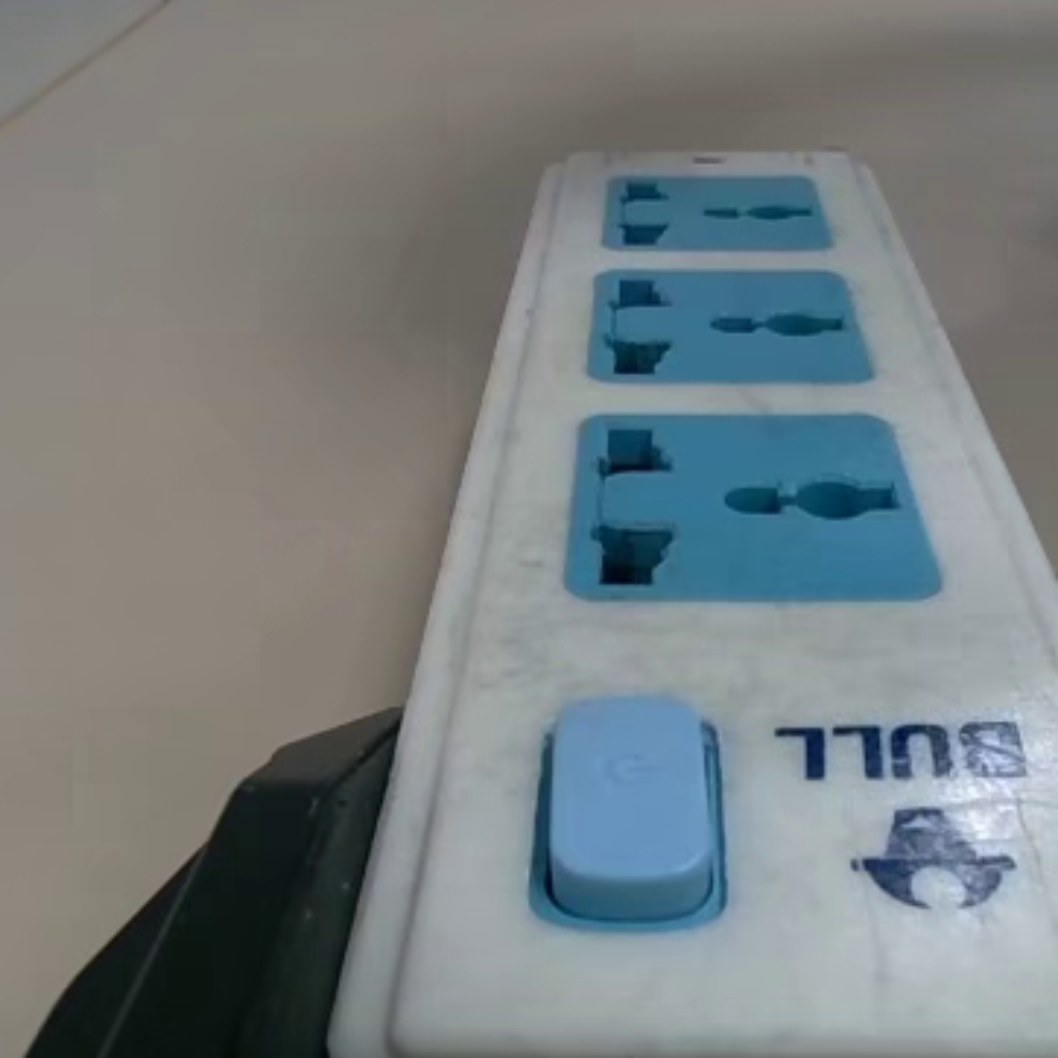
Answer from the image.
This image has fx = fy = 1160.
1. Is the width of the blue switch shorter than 0.9 inches?
yes
2. Does the white charger have to move left or right to be centred horizontally in the picture?
left
3. what move in the camera's directions, left/right, up/down and forward/back, gets the blue switch @ 629,805 to where the white charger @ 787,954 is? Answer in inches.
right: 0.4 inches; down: 0.3 inches; back: 0.2 inches
